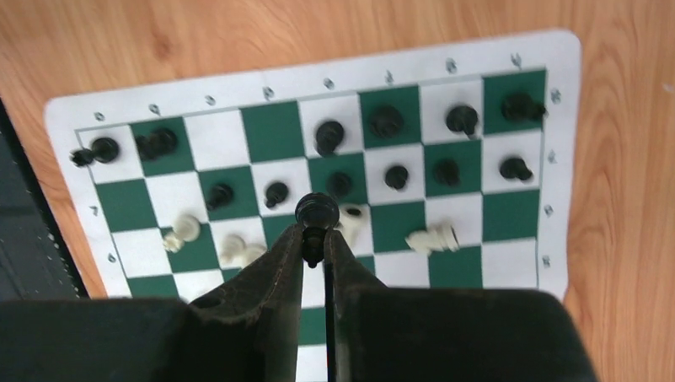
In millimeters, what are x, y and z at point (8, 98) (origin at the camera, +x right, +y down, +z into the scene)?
(-213, -60, 227)

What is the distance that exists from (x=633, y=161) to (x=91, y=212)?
1.189 ft

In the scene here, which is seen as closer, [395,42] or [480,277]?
[395,42]

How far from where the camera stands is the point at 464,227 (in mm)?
246

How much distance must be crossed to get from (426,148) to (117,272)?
23.9 cm

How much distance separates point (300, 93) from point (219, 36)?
5.8cm

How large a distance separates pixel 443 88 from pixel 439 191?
2.57 inches

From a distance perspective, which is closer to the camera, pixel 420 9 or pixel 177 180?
pixel 420 9

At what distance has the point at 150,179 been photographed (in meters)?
0.240

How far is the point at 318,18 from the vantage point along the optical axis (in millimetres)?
209

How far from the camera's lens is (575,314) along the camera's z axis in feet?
0.879

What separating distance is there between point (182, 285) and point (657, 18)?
13.53 inches

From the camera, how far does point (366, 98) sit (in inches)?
8.71

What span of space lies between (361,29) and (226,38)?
0.263 feet

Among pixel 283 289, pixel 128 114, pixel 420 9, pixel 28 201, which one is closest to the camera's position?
pixel 283 289

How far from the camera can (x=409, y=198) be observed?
241mm

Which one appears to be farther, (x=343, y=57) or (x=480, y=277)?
(x=480, y=277)

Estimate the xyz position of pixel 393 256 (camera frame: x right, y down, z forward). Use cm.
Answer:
(3.9, 4.6, 25.4)

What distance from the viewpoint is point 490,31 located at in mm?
209

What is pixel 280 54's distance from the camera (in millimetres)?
215

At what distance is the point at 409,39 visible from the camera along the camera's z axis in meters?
0.211

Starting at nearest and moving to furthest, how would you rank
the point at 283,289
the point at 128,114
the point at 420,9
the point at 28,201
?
the point at 283,289, the point at 420,9, the point at 128,114, the point at 28,201

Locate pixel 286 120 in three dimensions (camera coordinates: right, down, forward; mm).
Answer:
(-32, -44, 226)
